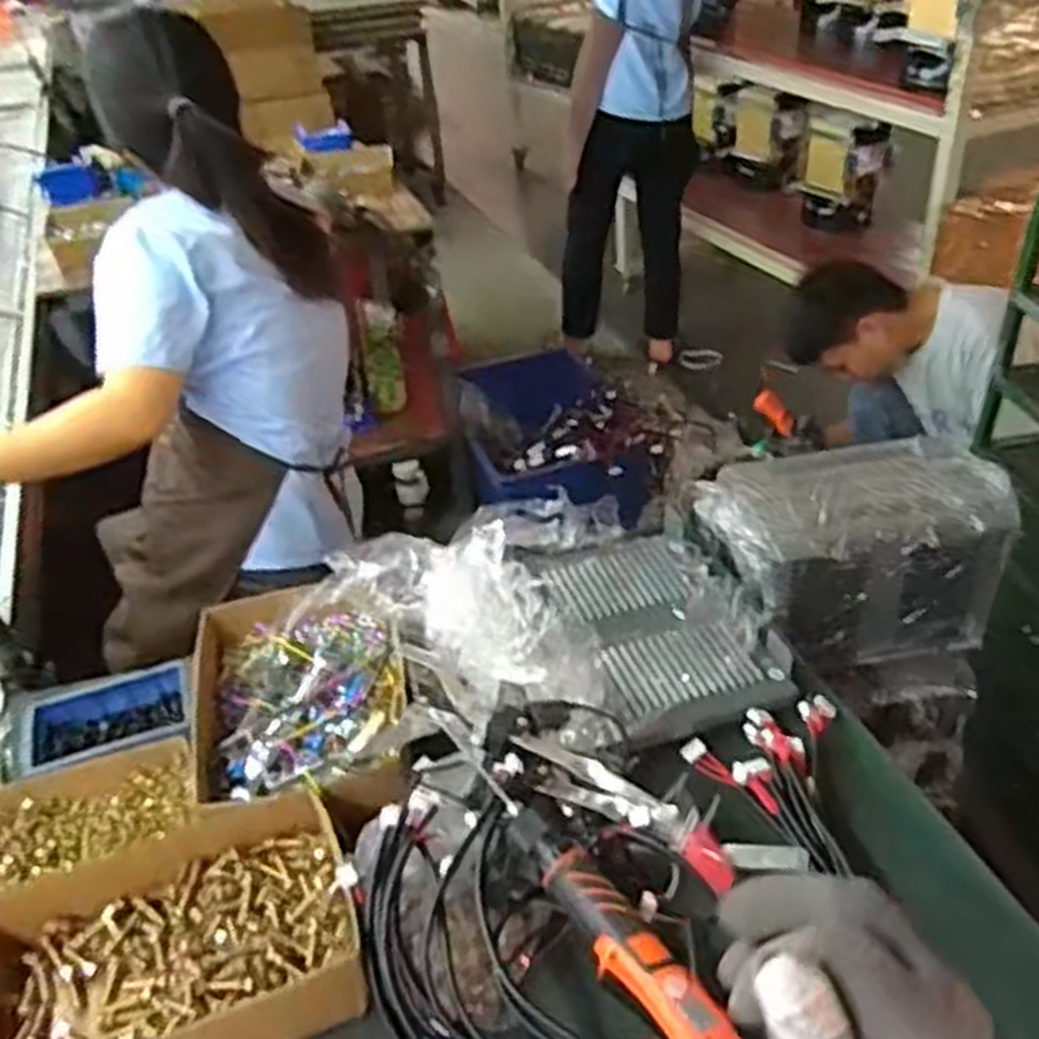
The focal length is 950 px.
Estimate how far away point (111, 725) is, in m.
0.897
